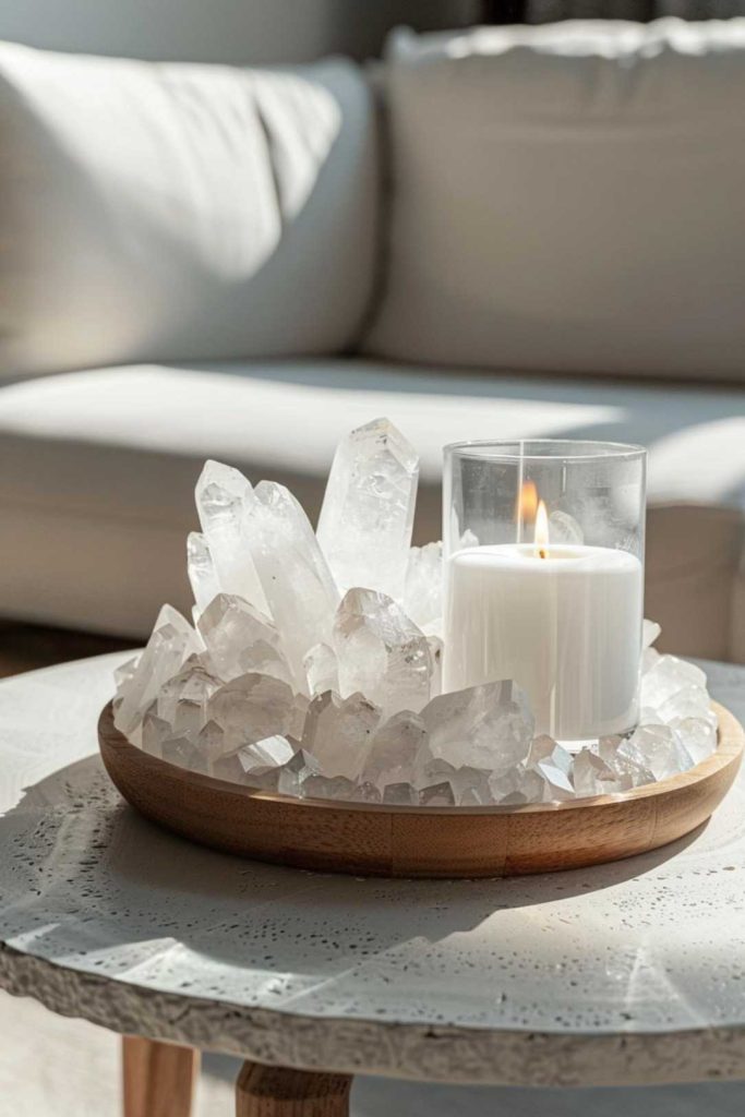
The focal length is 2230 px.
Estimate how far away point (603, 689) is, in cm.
93.3
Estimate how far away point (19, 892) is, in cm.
84.2
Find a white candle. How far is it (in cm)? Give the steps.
Pixel: (549, 633)
Endpoints: (448, 561), (636, 691)
Apparent span = √((636 - 448)² + (691 - 561)²) = 229 px
Actual span ≈ 9.5 cm
Depth = focal length · actual span / apparent span = 2230 · 9.5 / 229 = 92.5 cm
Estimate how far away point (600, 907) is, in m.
0.834
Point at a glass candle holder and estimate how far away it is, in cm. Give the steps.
Pixel: (548, 577)
Endpoints: (527, 441), (572, 747)
Apparent span = √((572 - 527)² + (747 - 441)²) = 309 px
Actual span ≈ 12.9 cm
Depth = focal length · actual span / apparent span = 2230 · 12.9 / 309 = 93.1 cm
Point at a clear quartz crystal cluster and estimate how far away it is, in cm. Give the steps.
Pixel: (360, 660)
Endpoints: (164, 607), (686, 768)
Apparent span = √((686 - 164)² + (768 - 607)²) = 546 px
Actual span ≈ 22.6 cm
Depth = focal length · actual span / apparent span = 2230 · 22.6 / 546 = 92.3 cm
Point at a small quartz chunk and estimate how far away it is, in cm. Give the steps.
Pixel: (291, 575)
Endpoints: (269, 481), (305, 689)
Apparent span = √((305 - 269)² + (689 - 481)²) = 211 px
Actual span ≈ 9.0 cm
Depth = focal length · actual span / apparent span = 2230 · 9.0 / 211 = 95.1 cm
